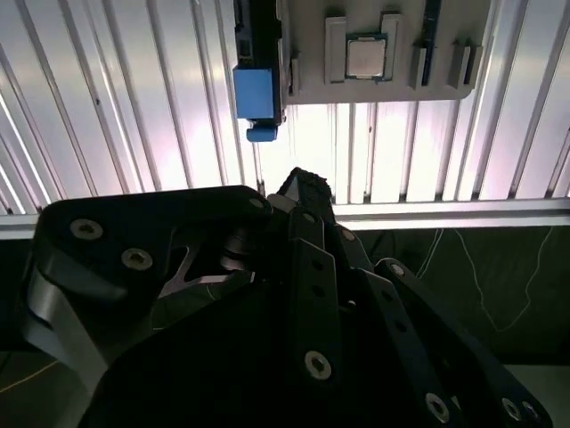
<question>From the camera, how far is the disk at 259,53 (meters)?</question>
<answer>Roughly 0.184 m.</answer>
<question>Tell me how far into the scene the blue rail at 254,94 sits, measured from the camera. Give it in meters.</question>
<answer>The camera is 0.191 m from the blue rail at 254,94.</answer>
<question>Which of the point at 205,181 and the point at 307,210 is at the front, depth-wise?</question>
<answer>The point at 307,210, it seems.</answer>
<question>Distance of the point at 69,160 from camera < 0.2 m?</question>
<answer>nope</answer>
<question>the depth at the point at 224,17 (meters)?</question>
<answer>That's 0.314 m.</answer>
